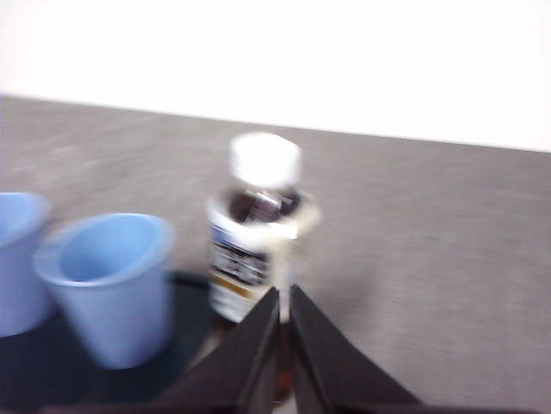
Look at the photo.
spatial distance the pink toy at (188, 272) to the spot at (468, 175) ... Can't see any pink toy
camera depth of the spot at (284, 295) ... 235 millimeters
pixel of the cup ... (112, 281)
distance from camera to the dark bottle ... 207 millimeters
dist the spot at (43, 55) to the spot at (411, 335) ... 851 millimeters
